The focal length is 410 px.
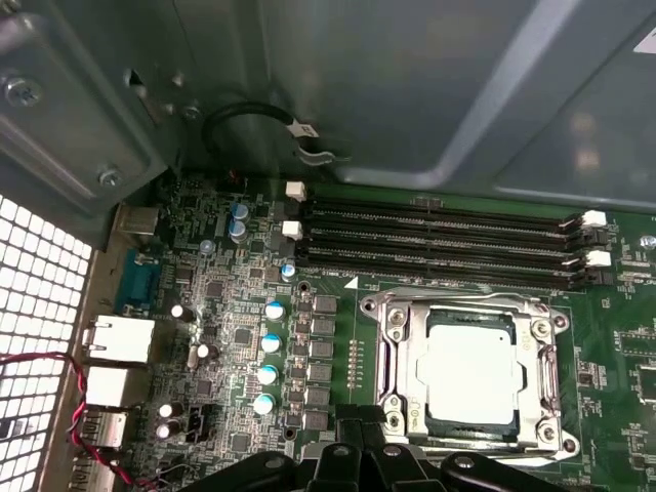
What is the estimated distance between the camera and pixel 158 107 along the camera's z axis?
0.466 feet

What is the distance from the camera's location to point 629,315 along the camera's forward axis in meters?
0.201

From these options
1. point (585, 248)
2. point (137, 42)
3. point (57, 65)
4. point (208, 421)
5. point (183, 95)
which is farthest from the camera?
point (585, 248)

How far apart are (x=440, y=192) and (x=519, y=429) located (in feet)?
0.392

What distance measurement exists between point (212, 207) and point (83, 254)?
0.222 feet

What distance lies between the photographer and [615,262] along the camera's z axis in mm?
209

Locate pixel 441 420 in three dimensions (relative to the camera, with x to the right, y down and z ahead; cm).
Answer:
(5.0, 7.5, 17.8)

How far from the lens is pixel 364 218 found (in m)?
0.207

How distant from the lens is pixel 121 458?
166mm

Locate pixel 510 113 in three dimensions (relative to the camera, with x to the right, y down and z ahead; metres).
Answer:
(0.069, -0.052, 0.151)

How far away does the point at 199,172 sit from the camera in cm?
21.2

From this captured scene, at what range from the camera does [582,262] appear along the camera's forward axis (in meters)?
0.194

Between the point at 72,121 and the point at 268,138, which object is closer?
the point at 72,121

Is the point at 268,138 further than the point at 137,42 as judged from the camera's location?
Yes

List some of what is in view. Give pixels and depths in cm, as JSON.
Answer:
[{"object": "cover", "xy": [403, 353], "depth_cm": 18.5}, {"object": "cpu", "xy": [472, 370], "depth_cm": 18.2}, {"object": "green board", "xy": [235, 338], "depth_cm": 18.8}]

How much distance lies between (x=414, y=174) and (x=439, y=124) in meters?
0.044

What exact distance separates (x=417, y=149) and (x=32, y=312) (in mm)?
163

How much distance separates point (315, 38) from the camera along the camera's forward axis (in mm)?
128
